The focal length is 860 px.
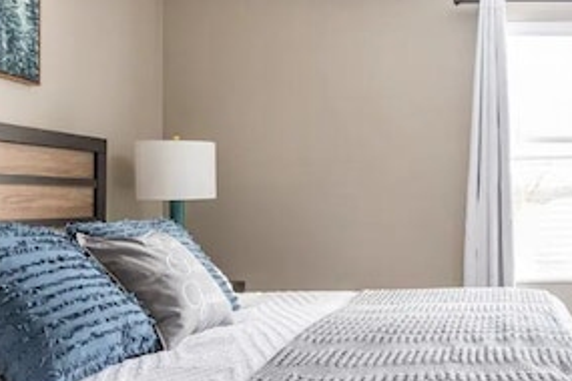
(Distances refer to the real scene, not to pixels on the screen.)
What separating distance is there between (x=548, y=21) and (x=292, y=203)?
1.78 metres

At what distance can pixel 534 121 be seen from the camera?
188 inches

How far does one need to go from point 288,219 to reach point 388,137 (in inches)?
29.0

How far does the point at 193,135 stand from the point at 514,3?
6.44ft

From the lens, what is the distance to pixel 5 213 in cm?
320

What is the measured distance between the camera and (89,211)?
3.93m

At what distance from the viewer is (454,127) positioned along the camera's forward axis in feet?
15.7

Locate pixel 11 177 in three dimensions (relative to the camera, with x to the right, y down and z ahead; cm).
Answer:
(-99, -4, 328)

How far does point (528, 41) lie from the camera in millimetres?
4786

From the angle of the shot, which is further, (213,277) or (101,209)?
(101,209)

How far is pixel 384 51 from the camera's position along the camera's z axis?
4848mm

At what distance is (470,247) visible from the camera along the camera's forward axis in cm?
461

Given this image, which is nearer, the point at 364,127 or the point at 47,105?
the point at 47,105

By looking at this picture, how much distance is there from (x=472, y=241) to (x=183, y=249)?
2.23m

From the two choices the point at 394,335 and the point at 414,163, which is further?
the point at 414,163

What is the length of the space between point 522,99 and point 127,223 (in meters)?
2.69

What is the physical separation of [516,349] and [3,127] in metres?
2.08

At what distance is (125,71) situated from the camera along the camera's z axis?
4.61 m

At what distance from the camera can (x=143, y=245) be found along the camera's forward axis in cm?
260

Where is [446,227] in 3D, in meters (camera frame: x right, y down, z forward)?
(0.91, 0.21, 4.78)

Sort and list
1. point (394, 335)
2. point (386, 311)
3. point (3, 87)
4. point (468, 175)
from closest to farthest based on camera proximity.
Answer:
1. point (394, 335)
2. point (386, 311)
3. point (3, 87)
4. point (468, 175)

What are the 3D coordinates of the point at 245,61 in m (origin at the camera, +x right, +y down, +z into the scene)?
(-0.22, -0.73, 4.98)

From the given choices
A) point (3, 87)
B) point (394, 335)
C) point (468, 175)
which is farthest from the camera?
point (468, 175)
